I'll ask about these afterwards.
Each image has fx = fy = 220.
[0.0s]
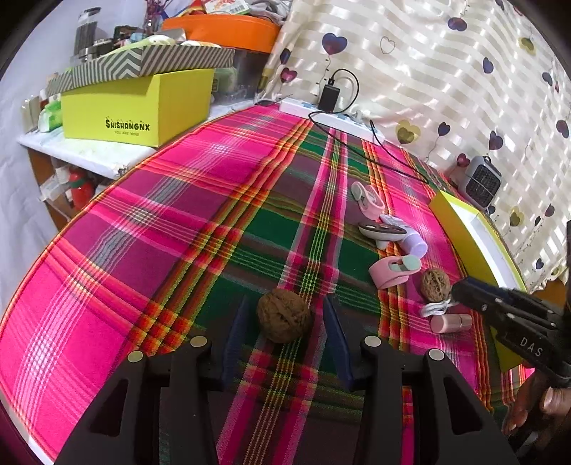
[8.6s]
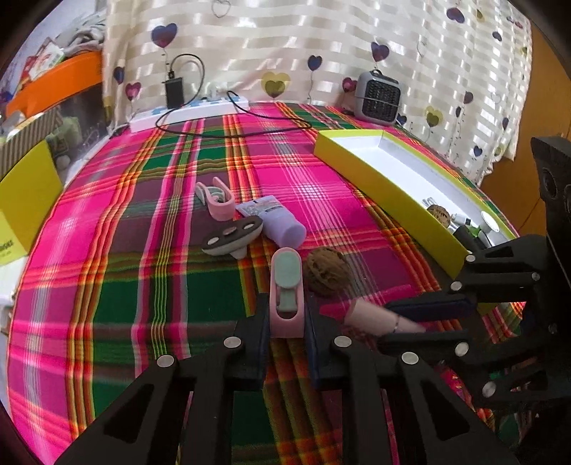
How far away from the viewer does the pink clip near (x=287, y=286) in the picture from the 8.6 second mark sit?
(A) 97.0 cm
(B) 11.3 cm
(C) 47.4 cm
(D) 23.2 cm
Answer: B
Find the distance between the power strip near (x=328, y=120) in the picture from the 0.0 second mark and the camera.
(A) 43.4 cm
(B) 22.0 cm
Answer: A
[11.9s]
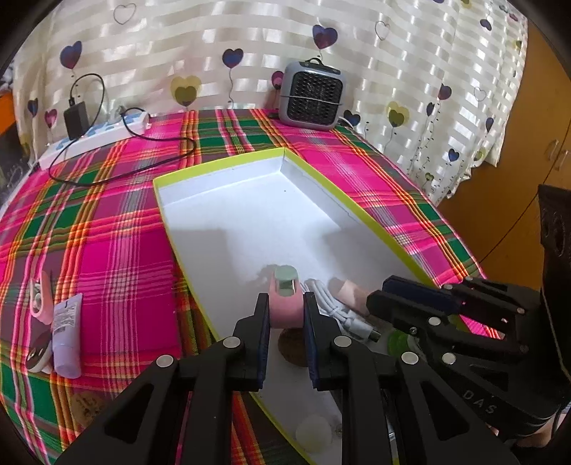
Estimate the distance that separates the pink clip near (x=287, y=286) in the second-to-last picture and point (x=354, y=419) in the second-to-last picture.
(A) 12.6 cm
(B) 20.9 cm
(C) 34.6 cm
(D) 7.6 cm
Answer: D
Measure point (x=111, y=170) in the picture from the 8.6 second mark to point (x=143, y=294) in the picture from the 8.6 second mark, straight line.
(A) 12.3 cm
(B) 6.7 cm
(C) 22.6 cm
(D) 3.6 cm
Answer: C
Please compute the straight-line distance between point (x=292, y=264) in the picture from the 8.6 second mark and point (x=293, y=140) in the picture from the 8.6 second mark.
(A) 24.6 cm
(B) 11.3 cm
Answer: A
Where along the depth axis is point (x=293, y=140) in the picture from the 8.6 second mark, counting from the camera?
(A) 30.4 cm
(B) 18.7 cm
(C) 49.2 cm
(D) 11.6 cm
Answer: A
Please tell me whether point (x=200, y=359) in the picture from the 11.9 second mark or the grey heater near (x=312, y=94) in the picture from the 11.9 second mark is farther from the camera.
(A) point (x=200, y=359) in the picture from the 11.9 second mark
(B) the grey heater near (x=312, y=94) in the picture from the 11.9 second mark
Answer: B
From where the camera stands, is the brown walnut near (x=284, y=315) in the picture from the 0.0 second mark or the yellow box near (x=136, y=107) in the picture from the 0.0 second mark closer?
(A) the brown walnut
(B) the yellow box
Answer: A
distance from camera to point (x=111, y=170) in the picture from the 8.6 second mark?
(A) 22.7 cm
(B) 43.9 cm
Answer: A
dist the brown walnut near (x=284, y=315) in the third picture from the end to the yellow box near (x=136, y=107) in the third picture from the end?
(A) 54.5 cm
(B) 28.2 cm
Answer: B
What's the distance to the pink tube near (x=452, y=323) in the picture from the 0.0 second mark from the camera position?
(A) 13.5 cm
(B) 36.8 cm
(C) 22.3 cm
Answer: A
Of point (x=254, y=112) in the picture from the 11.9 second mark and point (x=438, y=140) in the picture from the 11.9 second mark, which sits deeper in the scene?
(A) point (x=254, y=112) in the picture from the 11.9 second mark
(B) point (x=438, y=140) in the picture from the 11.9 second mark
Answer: B
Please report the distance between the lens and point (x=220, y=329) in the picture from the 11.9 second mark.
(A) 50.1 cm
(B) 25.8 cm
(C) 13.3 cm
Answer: C
